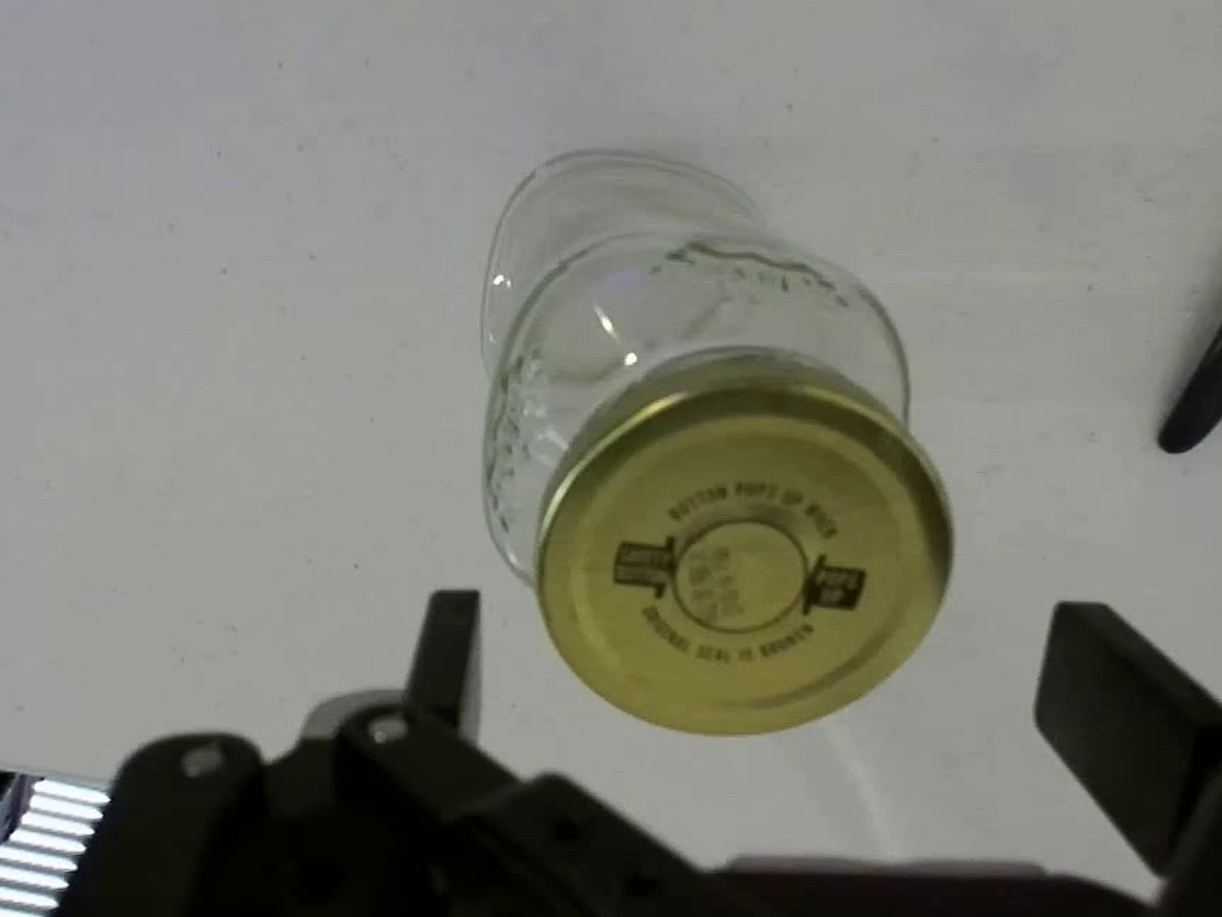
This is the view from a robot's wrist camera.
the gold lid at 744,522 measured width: 6.2 centimetres.
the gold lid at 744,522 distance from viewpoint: 15.2 centimetres.
